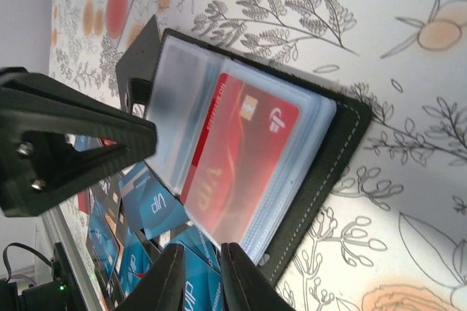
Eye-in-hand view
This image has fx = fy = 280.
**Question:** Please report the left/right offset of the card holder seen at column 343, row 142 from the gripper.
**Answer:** Roughly 0.054 meters right for the card holder seen at column 343, row 142.

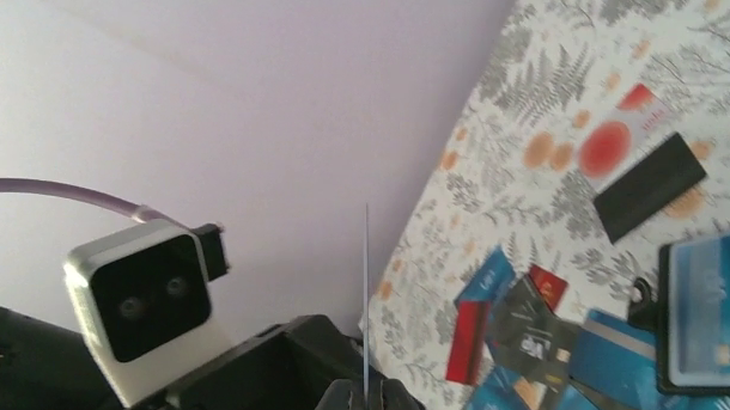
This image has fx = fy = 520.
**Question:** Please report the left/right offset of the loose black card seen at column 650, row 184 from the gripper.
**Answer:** Roughly 0.212 meters right for the loose black card seen at column 650, row 184.

